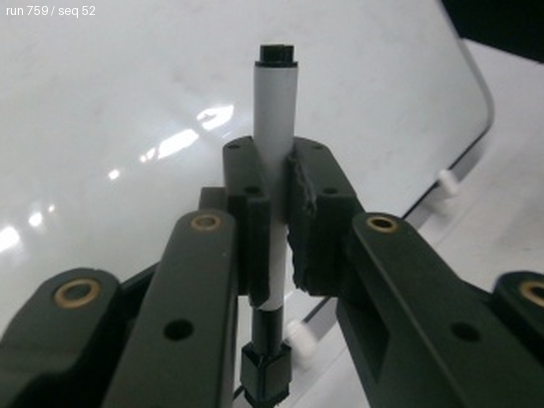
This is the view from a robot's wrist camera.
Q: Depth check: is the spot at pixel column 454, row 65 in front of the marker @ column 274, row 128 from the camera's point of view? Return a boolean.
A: false
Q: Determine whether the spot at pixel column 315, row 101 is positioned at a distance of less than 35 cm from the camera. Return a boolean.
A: true
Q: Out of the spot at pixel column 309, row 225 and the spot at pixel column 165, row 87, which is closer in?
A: the spot at pixel column 309, row 225
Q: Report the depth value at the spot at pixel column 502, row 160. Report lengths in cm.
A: about 35.2 cm
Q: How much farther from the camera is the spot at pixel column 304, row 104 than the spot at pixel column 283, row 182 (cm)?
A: about 12.5 cm
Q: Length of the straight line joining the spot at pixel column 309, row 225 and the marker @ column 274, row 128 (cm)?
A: about 3.1 cm
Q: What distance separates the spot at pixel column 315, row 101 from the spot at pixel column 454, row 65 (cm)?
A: about 16.2 cm
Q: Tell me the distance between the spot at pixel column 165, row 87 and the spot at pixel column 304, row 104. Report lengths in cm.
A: about 8.8 cm
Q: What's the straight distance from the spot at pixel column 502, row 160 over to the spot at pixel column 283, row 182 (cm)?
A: about 32.2 cm
